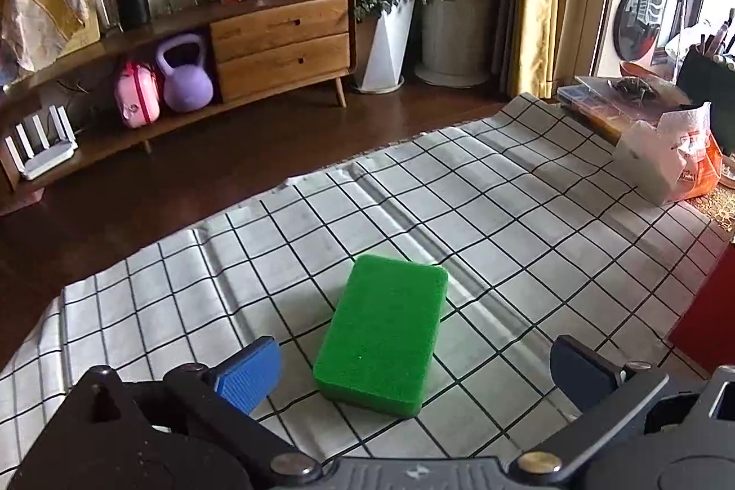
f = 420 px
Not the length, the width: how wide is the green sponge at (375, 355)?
I'd put it at 6 centimetres.

